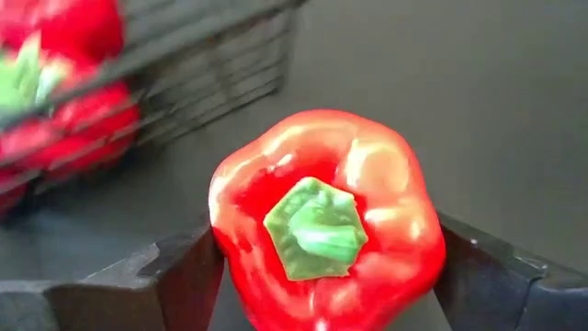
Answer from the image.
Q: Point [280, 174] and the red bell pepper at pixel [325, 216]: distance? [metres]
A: 0.018 m
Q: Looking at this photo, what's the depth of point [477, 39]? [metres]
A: 0.216 m
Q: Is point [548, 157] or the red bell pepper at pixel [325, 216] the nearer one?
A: The red bell pepper at pixel [325, 216]
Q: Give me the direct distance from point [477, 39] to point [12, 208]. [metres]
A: 0.330 m
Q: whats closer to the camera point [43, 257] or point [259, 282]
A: Point [259, 282]
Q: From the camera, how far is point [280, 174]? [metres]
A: 0.087 m
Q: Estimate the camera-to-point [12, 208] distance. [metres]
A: 0.179 m
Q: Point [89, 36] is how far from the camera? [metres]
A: 0.166 m
